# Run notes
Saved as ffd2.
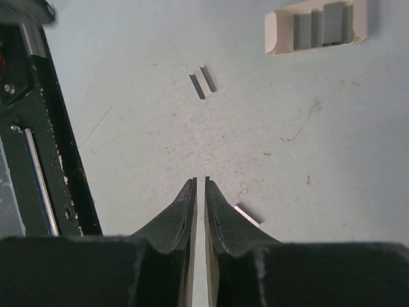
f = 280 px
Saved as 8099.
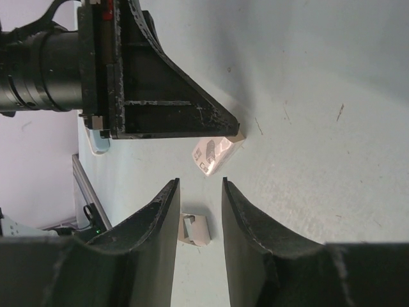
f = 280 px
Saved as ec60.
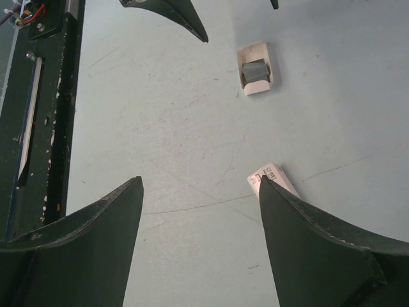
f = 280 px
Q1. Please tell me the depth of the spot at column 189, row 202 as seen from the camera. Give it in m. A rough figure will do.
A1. approximately 0.30 meters

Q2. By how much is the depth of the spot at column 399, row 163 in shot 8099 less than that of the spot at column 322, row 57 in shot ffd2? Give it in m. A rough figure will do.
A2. 0.06 meters

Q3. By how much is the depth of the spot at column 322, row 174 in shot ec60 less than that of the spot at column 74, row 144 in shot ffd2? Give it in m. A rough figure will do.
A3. 0.09 meters

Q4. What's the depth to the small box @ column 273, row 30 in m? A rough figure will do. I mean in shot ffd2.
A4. approximately 0.20 meters

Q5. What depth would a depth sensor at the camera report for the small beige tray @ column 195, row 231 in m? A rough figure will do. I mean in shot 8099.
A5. approximately 0.30 meters

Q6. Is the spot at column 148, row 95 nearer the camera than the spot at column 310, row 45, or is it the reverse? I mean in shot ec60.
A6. the spot at column 310, row 45

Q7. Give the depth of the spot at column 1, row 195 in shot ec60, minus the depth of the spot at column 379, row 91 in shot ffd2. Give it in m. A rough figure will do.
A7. 0.21 meters

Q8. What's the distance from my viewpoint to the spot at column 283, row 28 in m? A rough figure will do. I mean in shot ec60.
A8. approximately 0.33 meters

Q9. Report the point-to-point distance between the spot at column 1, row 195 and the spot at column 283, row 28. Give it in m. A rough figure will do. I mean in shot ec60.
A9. approximately 0.45 meters

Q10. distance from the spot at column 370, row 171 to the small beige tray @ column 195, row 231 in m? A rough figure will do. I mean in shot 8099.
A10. approximately 0.19 meters

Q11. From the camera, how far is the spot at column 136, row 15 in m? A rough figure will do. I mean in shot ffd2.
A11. approximately 0.28 meters

